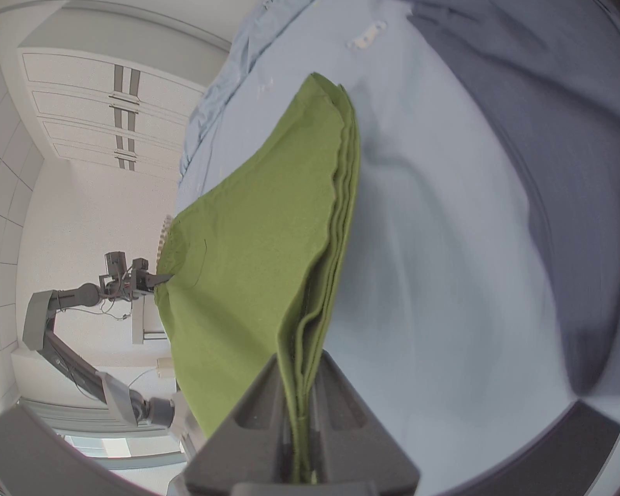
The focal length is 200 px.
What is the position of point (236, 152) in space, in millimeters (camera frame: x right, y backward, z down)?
(-140, -353, -187)

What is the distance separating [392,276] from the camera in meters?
0.113

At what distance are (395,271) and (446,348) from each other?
0.050 meters

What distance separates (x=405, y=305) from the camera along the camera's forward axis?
105 millimetres

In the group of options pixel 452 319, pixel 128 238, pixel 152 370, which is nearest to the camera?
pixel 452 319

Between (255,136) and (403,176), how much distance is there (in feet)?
0.895

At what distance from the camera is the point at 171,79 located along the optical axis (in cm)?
83.0

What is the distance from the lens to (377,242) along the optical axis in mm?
124

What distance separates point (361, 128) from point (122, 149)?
93.06 inches

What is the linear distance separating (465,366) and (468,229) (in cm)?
6.7

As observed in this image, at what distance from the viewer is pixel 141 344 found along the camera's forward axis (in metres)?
2.397

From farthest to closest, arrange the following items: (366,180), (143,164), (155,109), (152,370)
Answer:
(152,370) > (143,164) > (155,109) > (366,180)

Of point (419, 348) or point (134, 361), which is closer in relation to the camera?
point (419, 348)

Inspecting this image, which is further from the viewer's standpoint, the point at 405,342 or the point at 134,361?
the point at 134,361

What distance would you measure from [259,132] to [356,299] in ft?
0.962

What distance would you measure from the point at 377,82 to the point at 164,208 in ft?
9.641

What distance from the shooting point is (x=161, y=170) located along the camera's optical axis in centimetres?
182.4

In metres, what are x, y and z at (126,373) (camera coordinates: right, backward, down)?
(-2.897, -2.119, 2.026)

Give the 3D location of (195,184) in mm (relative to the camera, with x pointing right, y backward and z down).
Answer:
(-406, -635, -229)

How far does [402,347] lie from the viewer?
0.101 m

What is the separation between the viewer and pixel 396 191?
4.70 inches

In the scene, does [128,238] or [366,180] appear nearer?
[366,180]

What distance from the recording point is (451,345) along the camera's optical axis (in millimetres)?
83
